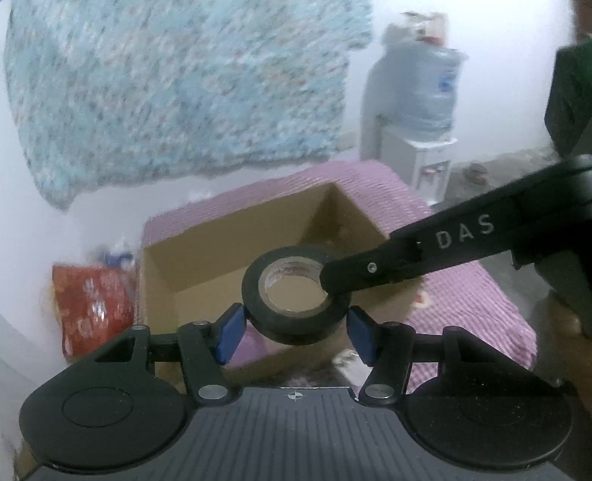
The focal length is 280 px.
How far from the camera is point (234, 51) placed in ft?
2.457

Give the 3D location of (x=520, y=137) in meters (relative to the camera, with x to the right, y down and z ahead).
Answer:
(1.718, -0.793, 1.539)

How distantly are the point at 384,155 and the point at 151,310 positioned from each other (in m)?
1.173

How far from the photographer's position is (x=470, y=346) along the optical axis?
3.01 inches

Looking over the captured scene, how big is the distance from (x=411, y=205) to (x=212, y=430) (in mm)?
557

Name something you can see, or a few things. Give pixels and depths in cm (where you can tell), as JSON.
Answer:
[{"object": "floral cloth", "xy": [175, 80], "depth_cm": 74.0}, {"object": "purple checked tablecloth", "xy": [491, 297], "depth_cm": 37.2}, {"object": "box", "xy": [221, 252], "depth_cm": 41.5}, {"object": "water dispenser", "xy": [415, 109]}, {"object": "red bag", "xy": [89, 300], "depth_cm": 63.7}, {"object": "tape roll", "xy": [295, 315]}]

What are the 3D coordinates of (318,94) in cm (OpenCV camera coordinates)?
(8.3, -54.3, 95.4)

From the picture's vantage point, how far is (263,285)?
146mm

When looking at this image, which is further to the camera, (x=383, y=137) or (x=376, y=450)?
(x=383, y=137)

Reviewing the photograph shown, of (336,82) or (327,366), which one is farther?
(336,82)

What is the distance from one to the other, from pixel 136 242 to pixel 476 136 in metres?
1.878

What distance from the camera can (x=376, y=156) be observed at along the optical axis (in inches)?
49.57

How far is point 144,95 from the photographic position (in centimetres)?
72.5

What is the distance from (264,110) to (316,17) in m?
0.400

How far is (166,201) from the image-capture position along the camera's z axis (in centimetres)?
102.4

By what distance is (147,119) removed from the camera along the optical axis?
2.566 ft

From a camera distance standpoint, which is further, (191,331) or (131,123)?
(131,123)

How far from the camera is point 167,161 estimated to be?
35.82 inches
